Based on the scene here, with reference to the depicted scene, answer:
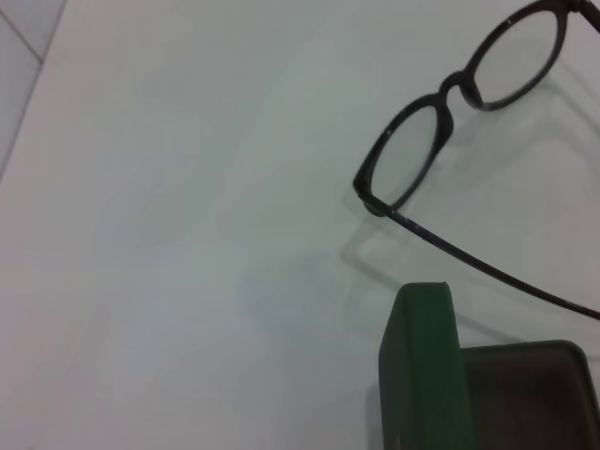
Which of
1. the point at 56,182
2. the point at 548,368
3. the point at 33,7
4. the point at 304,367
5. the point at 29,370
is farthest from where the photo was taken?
the point at 33,7

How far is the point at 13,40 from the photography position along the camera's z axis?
1.501 ft

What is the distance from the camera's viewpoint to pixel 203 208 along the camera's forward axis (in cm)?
37.3

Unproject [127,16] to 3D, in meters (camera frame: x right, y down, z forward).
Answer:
(-0.127, -0.154, 0.491)

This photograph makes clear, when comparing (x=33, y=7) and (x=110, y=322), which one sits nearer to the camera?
(x=110, y=322)

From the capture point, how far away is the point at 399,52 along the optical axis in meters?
0.40

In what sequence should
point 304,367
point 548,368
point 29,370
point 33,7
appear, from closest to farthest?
point 548,368, point 304,367, point 29,370, point 33,7

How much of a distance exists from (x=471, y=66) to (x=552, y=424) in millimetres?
161

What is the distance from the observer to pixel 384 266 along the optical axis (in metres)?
0.32

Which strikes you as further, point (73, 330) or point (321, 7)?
point (321, 7)

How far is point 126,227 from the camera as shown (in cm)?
38.2

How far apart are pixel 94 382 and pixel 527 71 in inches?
10.99

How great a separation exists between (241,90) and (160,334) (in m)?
0.17

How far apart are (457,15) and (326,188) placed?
0.452 ft

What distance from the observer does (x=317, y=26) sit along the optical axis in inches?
16.85

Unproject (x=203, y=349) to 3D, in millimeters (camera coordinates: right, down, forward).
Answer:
(-47, 61, 325)

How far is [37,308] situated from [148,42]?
8.06 inches

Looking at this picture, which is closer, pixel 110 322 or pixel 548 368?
pixel 548 368

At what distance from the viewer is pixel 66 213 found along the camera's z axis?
402 mm

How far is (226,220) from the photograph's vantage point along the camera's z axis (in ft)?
1.19

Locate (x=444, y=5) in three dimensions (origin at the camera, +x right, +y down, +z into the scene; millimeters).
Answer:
(87, -133, 404)

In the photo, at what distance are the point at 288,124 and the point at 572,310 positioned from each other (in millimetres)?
188

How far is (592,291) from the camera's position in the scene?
0.29 metres
